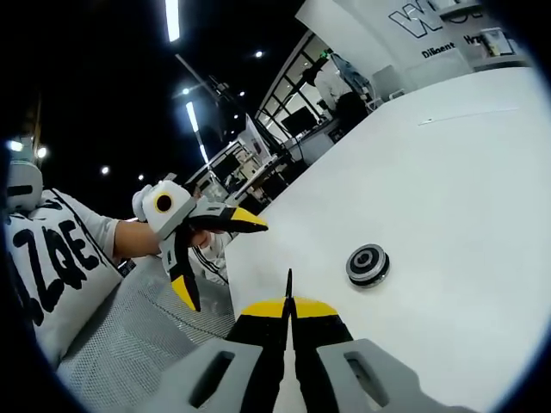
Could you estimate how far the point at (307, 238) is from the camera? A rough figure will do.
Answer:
about 304 mm
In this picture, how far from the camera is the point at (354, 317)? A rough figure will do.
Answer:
about 136 mm
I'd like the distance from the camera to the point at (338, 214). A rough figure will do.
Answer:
about 298 mm
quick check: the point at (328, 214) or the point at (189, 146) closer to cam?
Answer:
the point at (328, 214)
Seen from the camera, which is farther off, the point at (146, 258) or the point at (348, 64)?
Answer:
the point at (348, 64)
